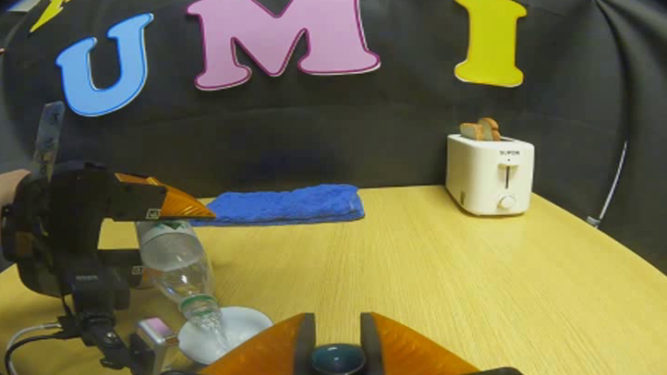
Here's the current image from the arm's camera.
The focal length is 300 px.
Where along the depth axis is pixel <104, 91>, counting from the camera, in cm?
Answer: 57.2 centimetres
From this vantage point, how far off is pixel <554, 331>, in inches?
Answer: 7.7 inches
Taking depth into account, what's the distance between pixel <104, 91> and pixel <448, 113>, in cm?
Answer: 88.0 centimetres
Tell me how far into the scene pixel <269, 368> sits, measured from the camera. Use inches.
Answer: 3.3 inches
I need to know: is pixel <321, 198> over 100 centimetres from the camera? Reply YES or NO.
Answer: NO
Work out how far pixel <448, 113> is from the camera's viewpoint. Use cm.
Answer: 62.5 centimetres
